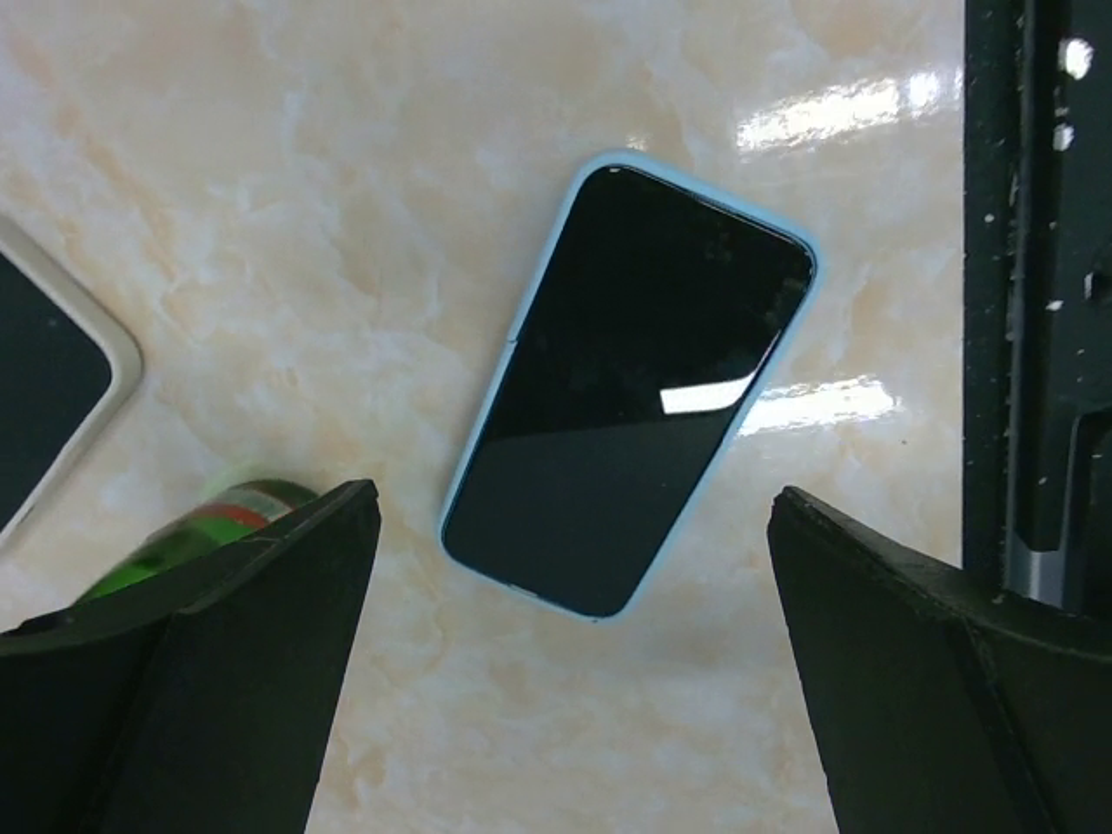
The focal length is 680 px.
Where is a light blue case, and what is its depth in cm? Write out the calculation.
Pixel: (626, 383)
Edges: (508, 340), (725, 438)
Size in the image = sqrt((725 - 508)^2 + (438 - 340)^2) = 238 px
True size: about 7.3 cm
Distance = focal length * true size / size in the image = 680 * 7.3 / 238 = 20.9 cm
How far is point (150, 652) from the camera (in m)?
0.072
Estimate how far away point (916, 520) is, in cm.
22.4
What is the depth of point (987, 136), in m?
0.179
